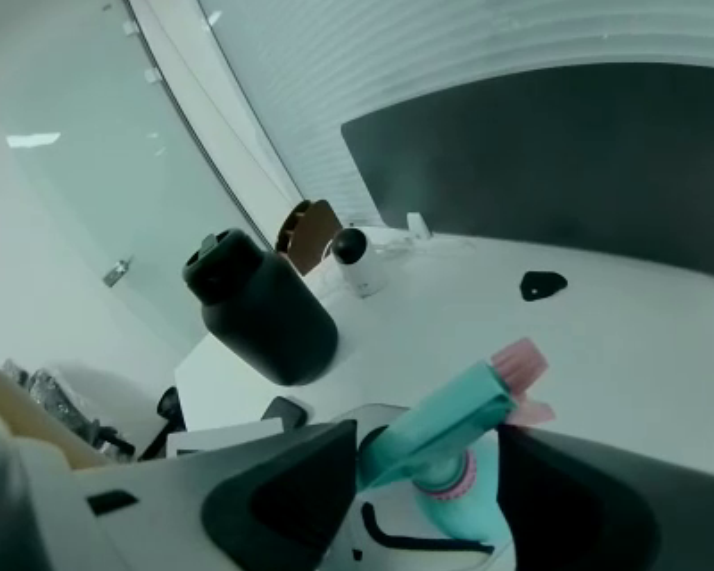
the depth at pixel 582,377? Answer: Around 19.7 centimeters.
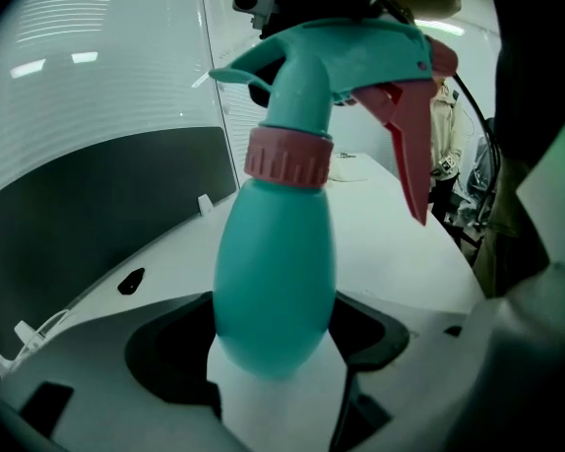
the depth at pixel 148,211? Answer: Around 25.1 centimeters.
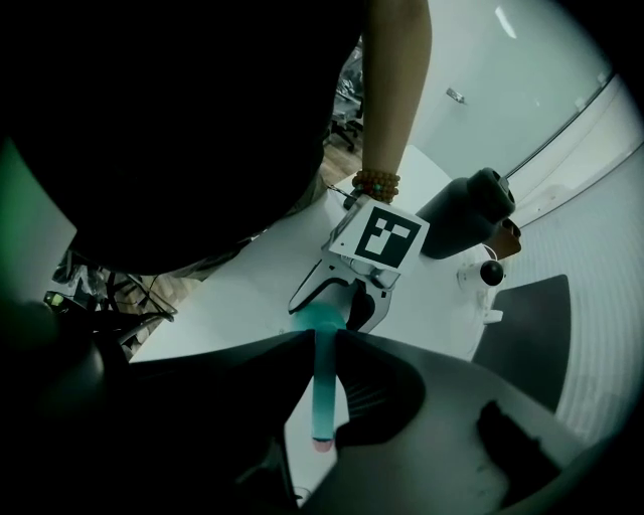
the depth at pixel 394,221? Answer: Around 13.1 centimeters.
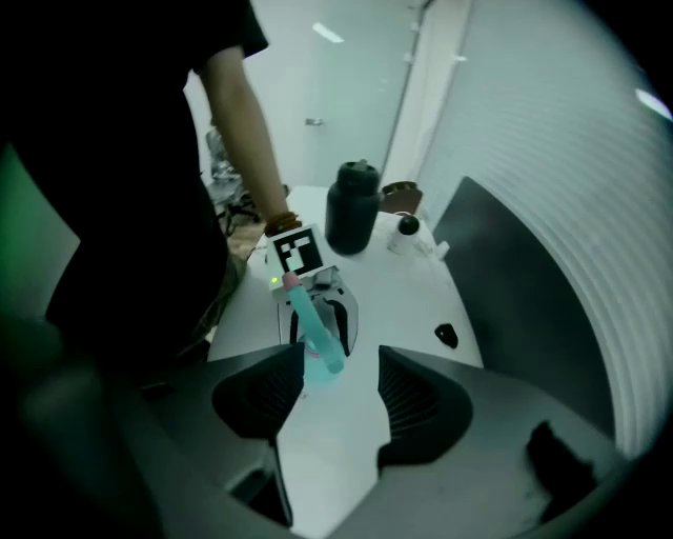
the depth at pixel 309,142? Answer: Around 130.1 centimeters.
